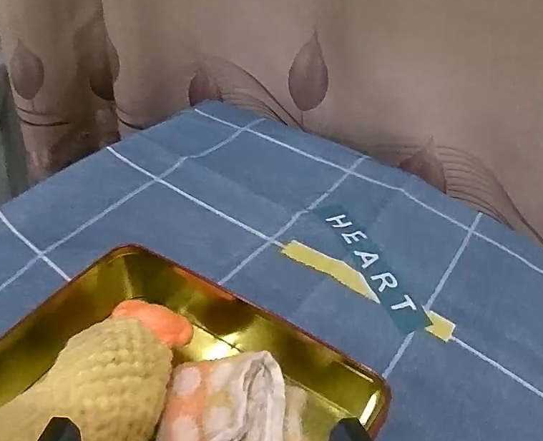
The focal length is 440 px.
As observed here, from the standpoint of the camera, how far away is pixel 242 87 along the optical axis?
475mm

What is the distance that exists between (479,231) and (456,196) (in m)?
0.061

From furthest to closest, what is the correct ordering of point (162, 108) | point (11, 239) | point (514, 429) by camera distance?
point (162, 108), point (11, 239), point (514, 429)

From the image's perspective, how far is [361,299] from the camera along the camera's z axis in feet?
0.967

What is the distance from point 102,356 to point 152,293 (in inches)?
3.05

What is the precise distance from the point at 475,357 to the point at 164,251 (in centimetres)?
23.3

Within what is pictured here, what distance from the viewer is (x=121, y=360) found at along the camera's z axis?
0.606 feet

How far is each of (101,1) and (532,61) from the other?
478 millimetres

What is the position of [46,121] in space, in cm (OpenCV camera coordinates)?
(-30.5, -15.1, 54.6)

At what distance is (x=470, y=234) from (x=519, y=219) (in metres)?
0.078

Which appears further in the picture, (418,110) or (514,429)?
(418,110)

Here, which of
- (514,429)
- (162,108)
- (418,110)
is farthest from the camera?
(162,108)

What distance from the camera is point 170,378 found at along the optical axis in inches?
7.94

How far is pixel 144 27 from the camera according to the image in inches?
19.02

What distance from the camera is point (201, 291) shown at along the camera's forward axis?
24.2cm

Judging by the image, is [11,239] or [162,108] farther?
[162,108]

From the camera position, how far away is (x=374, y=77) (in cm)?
39.8

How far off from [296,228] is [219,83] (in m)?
0.231

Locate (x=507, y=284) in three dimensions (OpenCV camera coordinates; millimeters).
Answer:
(195, 43, 321)

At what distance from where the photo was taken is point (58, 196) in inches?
14.16

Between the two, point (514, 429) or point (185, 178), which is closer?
point (514, 429)

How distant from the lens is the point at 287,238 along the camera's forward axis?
33.3cm

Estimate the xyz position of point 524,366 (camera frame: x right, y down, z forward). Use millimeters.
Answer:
(182, 91, 259)
